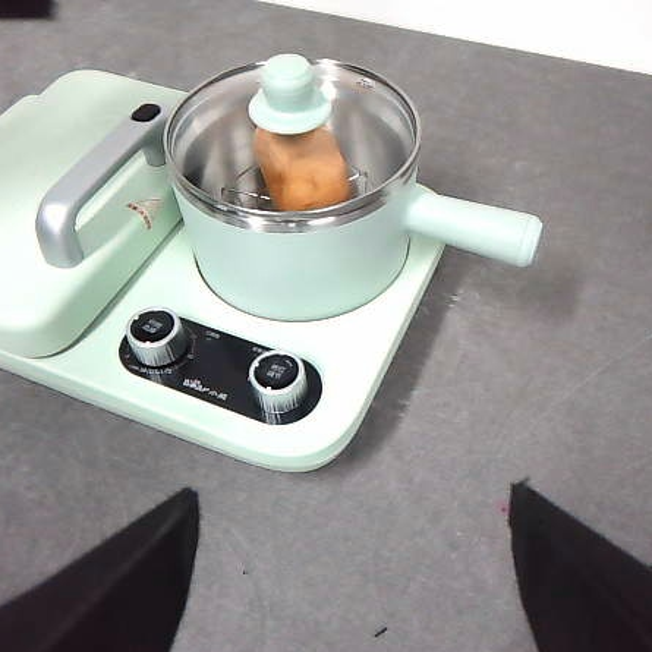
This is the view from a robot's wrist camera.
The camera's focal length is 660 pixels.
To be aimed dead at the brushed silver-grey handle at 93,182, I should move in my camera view up.
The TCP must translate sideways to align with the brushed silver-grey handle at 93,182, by 15.9 centimetres left.
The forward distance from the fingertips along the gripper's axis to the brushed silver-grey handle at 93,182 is 31.2 centimetres.
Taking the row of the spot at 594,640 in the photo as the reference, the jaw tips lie above it.
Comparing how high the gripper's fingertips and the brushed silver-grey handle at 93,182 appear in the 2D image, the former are lower.
